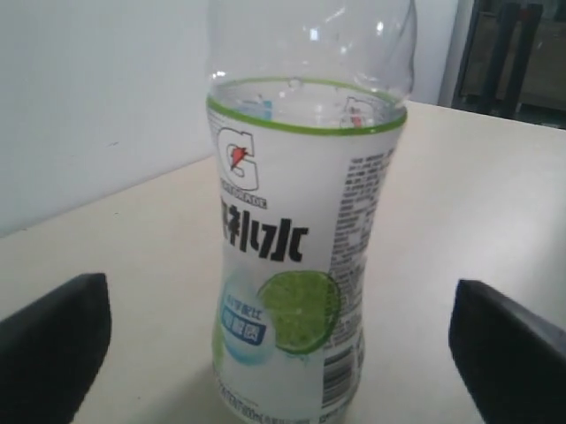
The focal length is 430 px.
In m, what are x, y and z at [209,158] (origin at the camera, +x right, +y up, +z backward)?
(-0.082, 0.039, -0.494)

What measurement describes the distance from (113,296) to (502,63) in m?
2.162

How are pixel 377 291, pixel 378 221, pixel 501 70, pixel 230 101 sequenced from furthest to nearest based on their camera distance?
pixel 501 70
pixel 378 221
pixel 377 291
pixel 230 101

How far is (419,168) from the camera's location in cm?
50.4

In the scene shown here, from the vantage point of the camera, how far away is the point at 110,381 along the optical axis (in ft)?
0.726

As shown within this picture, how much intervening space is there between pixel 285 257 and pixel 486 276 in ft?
0.745

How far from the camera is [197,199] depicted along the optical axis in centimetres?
40.8

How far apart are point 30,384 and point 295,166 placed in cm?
8.3

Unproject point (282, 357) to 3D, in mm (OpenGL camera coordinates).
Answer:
(0, -64, -168)

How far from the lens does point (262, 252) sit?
0.150 meters

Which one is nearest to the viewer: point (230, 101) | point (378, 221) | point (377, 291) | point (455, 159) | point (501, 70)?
point (230, 101)

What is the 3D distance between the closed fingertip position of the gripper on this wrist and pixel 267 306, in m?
0.042

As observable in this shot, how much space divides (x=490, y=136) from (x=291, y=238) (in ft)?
1.872

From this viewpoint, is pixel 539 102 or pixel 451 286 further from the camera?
pixel 539 102

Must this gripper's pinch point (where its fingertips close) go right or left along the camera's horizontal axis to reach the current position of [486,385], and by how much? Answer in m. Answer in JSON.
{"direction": "right", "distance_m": 0.046}

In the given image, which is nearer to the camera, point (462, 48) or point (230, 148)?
point (230, 148)

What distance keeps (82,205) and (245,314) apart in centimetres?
26.8

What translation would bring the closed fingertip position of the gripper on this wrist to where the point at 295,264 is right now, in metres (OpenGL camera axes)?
(0.003, 0.007, -0.030)

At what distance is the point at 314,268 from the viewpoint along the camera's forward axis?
0.496 feet

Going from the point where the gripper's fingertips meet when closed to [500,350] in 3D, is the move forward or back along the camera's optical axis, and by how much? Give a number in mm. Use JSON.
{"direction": "back", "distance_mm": 22}

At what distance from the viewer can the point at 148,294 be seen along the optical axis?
0.284 meters

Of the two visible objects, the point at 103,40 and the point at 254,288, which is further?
the point at 103,40

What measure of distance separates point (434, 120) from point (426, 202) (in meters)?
0.307

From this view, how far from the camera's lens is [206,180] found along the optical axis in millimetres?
444

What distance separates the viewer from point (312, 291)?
0.156 m

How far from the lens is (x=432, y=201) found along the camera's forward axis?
42.5cm

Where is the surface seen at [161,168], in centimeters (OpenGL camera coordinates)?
(-11.9, 2.4, -43.3)
